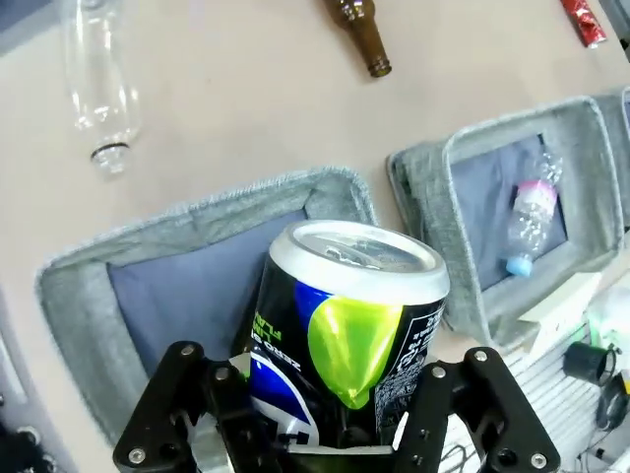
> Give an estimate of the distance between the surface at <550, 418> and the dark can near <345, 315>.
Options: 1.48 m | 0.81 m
0.81 m
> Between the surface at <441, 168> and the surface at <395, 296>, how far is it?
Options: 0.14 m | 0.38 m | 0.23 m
0.23 m
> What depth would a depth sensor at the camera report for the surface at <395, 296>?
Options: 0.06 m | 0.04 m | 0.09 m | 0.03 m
0.09 m
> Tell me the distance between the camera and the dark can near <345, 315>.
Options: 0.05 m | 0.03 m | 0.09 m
0.09 m
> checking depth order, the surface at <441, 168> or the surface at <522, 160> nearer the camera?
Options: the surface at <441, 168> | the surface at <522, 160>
the surface at <441, 168>
